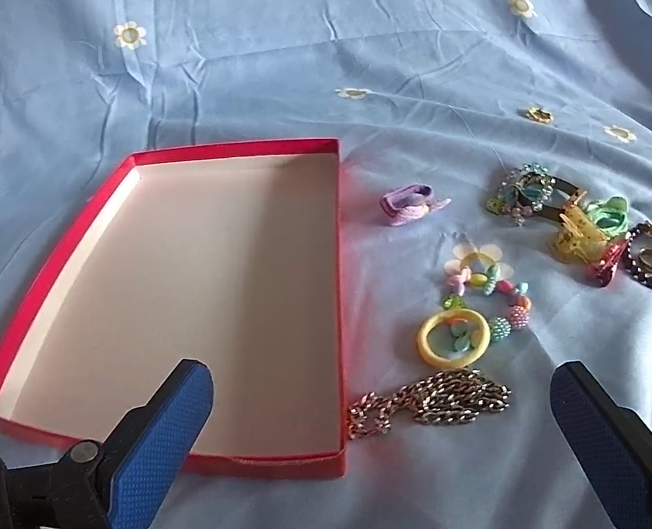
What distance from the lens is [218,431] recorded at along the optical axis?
19.0cm

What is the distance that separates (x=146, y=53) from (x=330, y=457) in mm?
539

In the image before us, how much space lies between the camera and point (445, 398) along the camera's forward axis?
18.6 centimetres

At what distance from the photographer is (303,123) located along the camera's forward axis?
16.18 inches

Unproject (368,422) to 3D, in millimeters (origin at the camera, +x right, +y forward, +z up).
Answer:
(19, 186, -75)

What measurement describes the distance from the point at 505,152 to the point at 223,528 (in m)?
0.36

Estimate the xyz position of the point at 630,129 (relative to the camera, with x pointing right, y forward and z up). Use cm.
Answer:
(38.7, 40.4, 17.4)

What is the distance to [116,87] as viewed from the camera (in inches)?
18.71

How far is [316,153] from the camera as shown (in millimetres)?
367

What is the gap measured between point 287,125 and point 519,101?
0.958ft

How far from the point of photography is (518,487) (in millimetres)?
144

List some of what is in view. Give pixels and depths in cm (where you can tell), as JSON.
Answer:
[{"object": "silver chain", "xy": [435, 405]}, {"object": "yellow ring", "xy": [455, 338]}, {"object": "red box", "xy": [341, 303]}, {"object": "blue bedsheet", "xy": [334, 43], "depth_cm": 51.4}]

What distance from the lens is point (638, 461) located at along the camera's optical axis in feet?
0.18

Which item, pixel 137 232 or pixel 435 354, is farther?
pixel 137 232

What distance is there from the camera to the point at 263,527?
151 mm

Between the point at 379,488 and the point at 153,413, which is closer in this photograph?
the point at 153,413

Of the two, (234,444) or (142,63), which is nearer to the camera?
(234,444)

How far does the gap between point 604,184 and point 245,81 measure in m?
0.44
